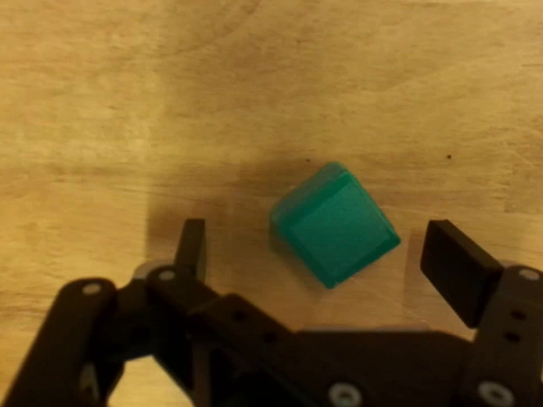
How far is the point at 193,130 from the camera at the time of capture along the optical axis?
164mm

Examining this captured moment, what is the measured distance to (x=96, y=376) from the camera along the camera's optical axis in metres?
0.09

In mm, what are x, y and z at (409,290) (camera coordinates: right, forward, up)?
(59, 184, -38)

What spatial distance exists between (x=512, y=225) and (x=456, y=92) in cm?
6.0

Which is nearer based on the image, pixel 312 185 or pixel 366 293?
pixel 312 185

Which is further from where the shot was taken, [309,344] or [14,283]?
[14,283]

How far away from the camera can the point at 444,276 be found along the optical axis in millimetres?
151

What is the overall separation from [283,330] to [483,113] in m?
0.13

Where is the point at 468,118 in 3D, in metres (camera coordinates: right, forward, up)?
(0.076, 0.169, 0.033)

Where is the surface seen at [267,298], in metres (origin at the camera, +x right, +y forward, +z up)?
(-0.002, 0.183, -0.042)

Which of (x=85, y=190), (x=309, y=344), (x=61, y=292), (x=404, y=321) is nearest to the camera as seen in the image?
(x=309, y=344)

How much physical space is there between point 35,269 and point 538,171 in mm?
213

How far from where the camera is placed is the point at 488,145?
171 millimetres

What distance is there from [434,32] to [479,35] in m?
0.02

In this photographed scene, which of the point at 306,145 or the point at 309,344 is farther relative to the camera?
the point at 306,145

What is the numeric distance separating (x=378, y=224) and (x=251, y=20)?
89 millimetres

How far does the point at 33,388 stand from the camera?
0.07 meters

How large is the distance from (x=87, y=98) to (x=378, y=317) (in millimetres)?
153

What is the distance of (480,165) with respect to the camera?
17.3 centimetres

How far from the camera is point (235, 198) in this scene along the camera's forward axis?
171 mm

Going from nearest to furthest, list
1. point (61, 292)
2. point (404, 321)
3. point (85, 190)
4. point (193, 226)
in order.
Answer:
point (61, 292)
point (193, 226)
point (85, 190)
point (404, 321)

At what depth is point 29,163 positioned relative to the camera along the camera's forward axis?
16.3cm

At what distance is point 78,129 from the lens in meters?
0.16
